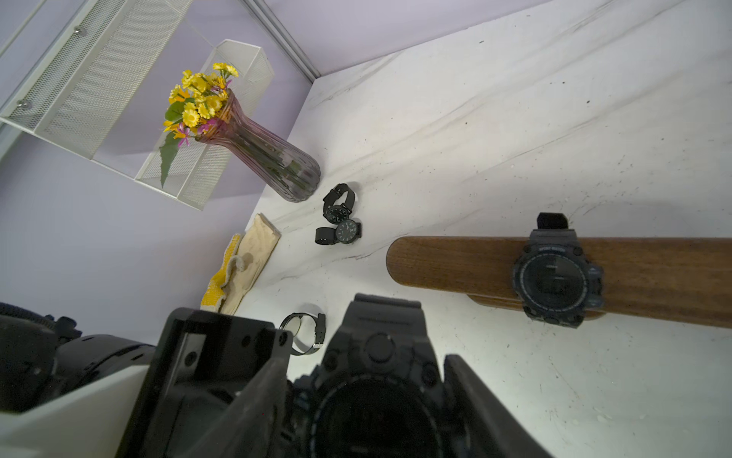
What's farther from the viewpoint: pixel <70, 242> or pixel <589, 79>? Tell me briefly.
Between pixel <70, 242> and pixel <589, 79>, the object deeper in the scene is pixel <70, 242>.
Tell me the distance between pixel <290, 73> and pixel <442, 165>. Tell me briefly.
As the crow flies, pixel <290, 73> to pixel <442, 165> is 58 cm.
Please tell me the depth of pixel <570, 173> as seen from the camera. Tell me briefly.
The range from the camera to pixel <570, 173> is 29 cm.
